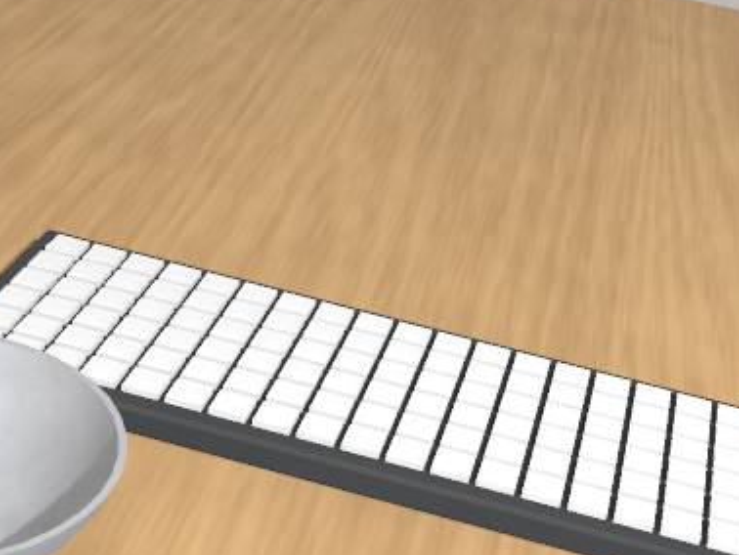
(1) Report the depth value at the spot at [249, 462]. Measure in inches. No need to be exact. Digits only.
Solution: 24
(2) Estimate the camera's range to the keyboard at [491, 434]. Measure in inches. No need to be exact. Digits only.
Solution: 25
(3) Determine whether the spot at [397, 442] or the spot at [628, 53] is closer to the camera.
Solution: spot at [397, 442]
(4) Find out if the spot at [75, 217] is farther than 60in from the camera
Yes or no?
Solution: No
